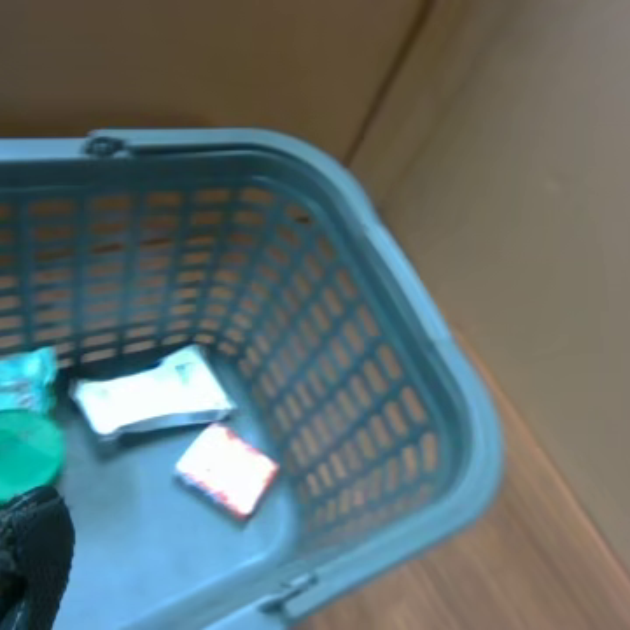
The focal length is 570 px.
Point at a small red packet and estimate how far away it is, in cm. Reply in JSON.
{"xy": [221, 466], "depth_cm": 49.4}
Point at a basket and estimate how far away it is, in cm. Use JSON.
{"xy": [116, 245], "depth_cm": 41.0}
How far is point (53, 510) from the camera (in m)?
0.09
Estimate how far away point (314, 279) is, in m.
0.45
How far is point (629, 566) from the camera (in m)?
0.68
